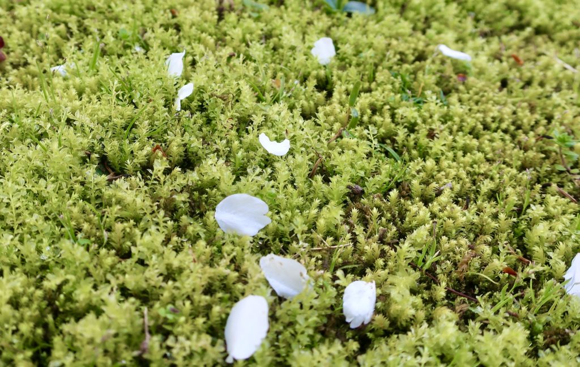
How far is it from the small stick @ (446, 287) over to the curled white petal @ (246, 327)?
2.2 inches
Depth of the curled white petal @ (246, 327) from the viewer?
5.3 inches
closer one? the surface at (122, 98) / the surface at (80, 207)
The surface at (80, 207)
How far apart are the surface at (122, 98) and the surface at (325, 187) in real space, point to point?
2.6 inches
